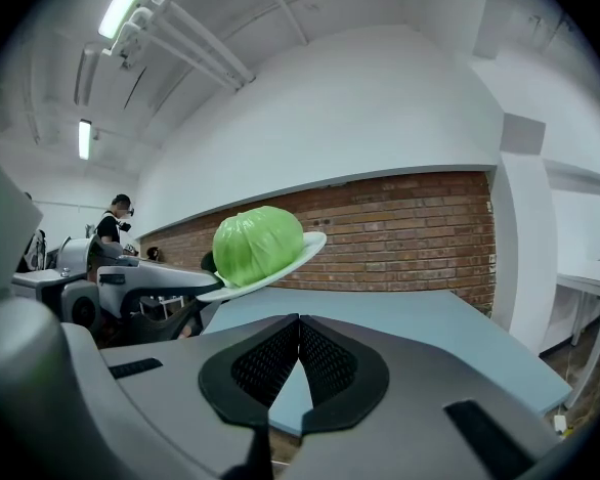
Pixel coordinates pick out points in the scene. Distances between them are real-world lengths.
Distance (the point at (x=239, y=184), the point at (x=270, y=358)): 1196 millimeters.
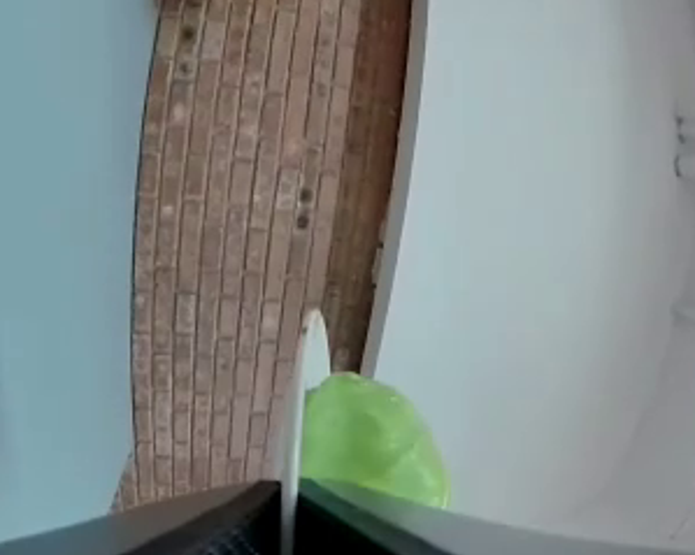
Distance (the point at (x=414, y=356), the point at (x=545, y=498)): 1131 millimeters.
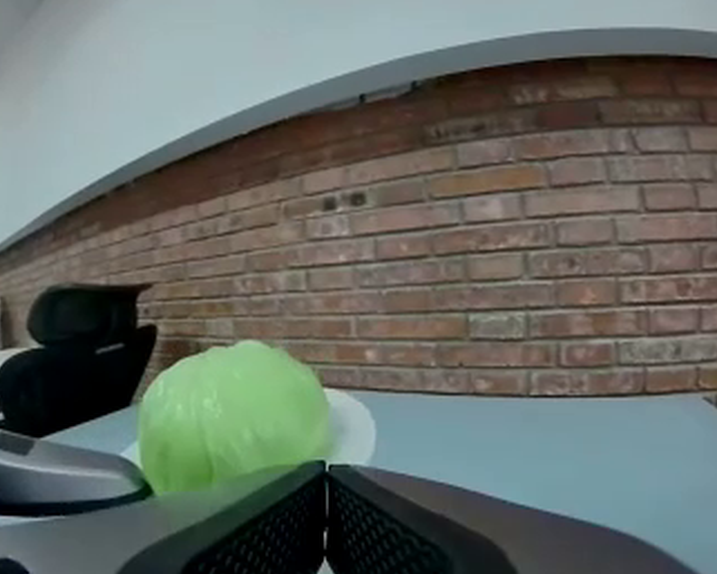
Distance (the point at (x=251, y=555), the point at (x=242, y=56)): 881 millimeters.
